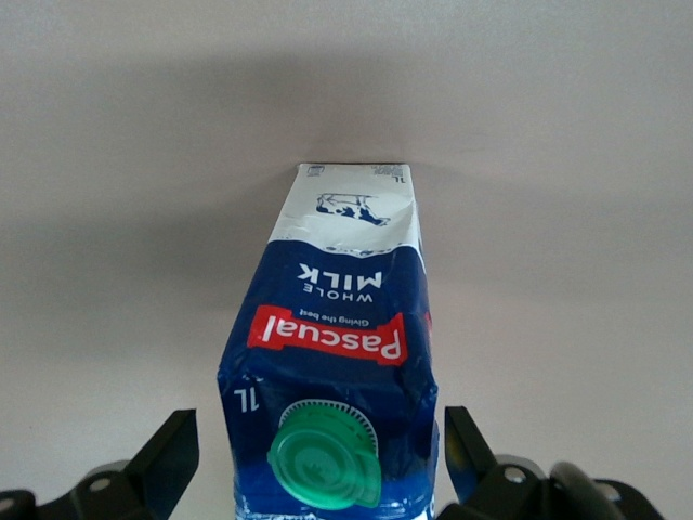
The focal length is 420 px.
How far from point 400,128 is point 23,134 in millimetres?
256

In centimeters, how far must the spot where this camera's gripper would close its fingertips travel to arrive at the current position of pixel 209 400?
27.9

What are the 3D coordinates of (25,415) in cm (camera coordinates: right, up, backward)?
(-33.1, -15.7, -42.5)

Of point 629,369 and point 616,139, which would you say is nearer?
point 616,139

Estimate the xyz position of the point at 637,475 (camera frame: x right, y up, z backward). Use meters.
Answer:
(0.302, -0.224, -0.436)

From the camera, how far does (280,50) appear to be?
0.25 m

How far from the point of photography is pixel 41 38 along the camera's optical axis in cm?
25.4

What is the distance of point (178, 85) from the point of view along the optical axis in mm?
264

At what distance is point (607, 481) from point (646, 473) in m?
0.45

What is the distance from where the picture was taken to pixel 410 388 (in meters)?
0.12

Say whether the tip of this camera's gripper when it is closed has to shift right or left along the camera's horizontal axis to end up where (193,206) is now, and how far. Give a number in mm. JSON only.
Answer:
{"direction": "left", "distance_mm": 103}

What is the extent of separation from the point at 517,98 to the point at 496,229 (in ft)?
0.30

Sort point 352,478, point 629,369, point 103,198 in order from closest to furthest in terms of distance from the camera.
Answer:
point 352,478, point 103,198, point 629,369

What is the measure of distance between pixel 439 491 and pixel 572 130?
39.6cm

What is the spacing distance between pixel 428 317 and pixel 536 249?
19.0cm

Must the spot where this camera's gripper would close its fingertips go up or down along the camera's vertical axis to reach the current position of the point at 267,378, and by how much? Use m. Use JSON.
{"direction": "up", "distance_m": 0.025}

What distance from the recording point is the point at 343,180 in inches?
9.98

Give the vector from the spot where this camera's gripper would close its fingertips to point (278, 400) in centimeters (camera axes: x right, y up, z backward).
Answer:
(-1.0, 1.8, 3.9)

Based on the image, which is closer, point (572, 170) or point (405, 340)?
point (405, 340)

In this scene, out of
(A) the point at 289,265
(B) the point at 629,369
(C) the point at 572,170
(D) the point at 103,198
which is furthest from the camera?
(B) the point at 629,369

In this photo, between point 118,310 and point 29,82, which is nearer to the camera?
point 29,82

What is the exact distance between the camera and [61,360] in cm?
38.5

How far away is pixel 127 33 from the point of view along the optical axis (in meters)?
0.25

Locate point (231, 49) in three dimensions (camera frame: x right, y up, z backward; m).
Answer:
(-0.072, 0.129, -0.253)

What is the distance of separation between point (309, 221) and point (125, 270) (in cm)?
20.4

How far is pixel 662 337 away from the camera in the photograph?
0.35m

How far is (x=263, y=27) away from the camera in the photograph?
9.71 inches
